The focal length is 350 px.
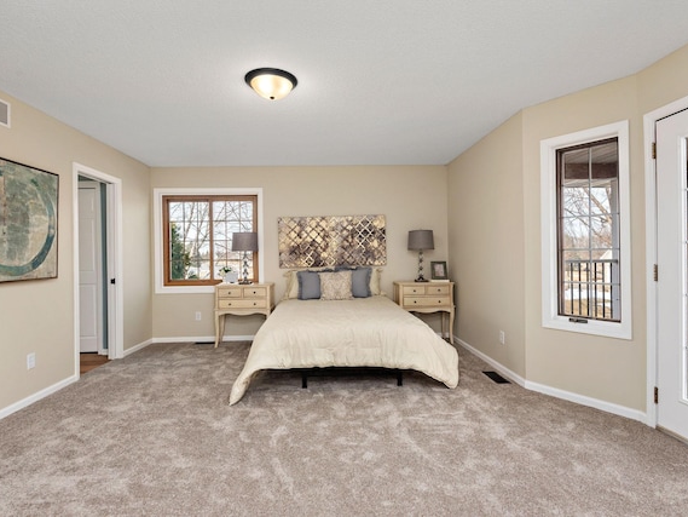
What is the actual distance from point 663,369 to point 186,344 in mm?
4751

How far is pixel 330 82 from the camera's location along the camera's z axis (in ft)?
8.34

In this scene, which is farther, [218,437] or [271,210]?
[271,210]

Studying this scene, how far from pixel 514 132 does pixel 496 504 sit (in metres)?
2.86

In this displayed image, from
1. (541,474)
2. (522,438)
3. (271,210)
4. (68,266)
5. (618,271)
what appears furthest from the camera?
(271,210)

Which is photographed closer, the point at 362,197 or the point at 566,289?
the point at 566,289

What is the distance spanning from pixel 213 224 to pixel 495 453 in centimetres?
423

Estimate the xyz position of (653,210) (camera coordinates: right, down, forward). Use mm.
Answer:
(2037, -319, 2375)

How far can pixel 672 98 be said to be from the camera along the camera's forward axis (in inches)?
88.5

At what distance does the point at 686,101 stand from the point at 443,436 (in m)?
2.50

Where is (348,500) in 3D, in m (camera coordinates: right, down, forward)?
(0.02, 1.13, 1.66)

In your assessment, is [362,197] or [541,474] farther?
[362,197]

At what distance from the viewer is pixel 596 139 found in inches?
107

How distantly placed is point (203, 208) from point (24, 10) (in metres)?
3.21

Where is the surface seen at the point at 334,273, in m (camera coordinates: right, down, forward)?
(-0.13, 0.18, 4.40)

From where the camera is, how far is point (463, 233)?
4.41 m

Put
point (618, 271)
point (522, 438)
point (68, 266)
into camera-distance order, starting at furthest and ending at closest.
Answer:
1. point (68, 266)
2. point (618, 271)
3. point (522, 438)

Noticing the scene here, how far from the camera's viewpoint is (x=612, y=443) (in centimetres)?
216

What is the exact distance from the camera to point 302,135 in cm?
361

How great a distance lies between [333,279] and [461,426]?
235 cm

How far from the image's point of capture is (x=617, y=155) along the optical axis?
8.65 ft

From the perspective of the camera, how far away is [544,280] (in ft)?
9.64

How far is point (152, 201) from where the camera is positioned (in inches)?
188
